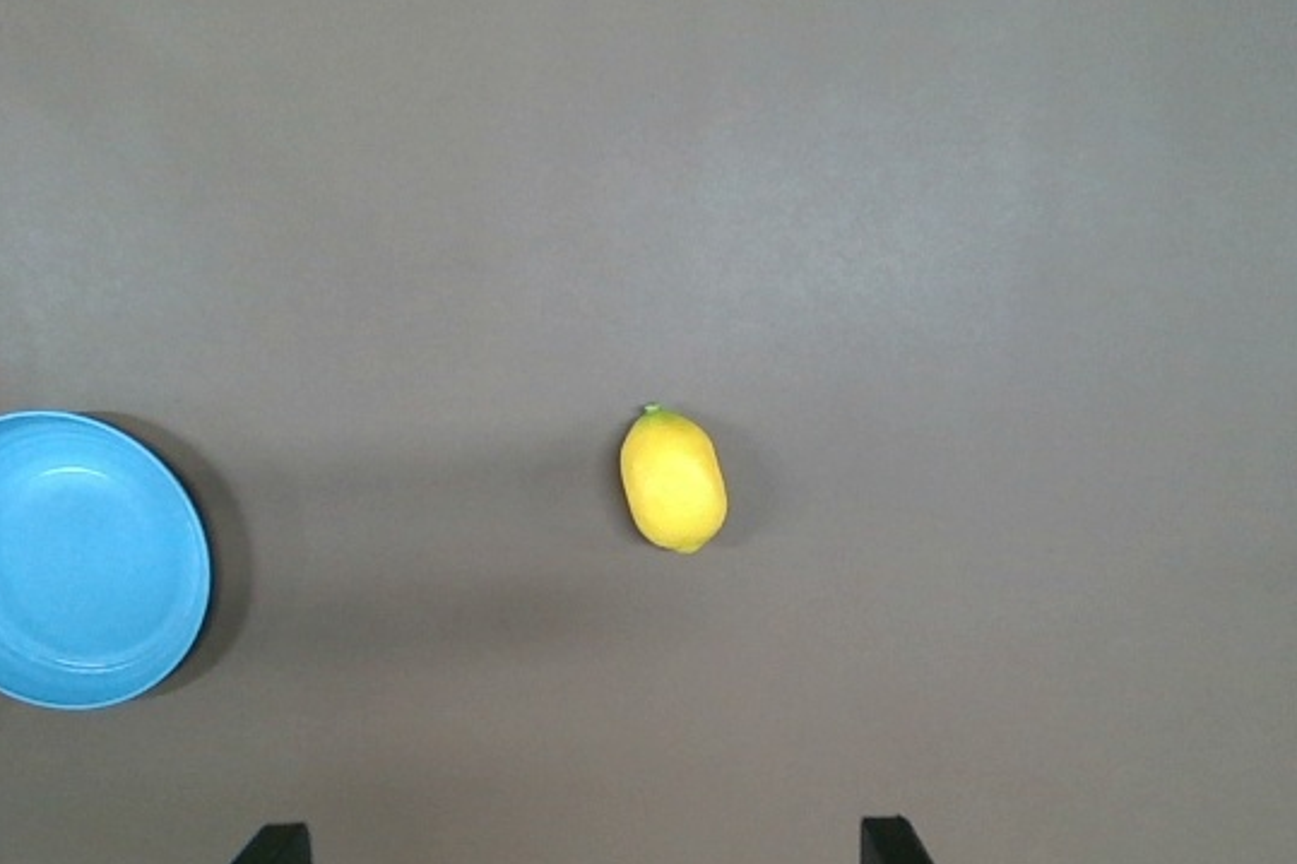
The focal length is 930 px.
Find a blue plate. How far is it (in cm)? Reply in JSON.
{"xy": [56, 557], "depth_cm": 61.7}
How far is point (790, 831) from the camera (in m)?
0.65
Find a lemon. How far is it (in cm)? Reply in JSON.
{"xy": [674, 480], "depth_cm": 54.4}
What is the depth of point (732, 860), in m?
0.65
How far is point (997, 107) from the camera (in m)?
0.56
